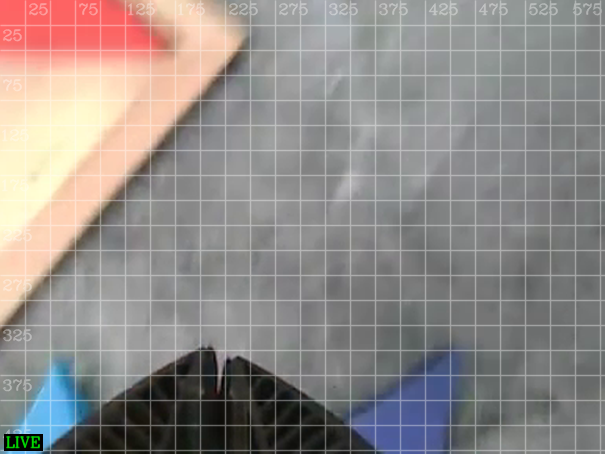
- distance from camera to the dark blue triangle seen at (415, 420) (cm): 18
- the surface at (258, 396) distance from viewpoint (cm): 12
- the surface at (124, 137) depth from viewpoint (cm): 16
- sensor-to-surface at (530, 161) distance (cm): 18
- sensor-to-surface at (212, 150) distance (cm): 17
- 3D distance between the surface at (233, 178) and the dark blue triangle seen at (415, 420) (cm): 8
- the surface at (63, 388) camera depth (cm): 17
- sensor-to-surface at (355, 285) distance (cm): 18
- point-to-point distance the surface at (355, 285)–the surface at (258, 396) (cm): 7
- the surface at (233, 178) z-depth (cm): 17
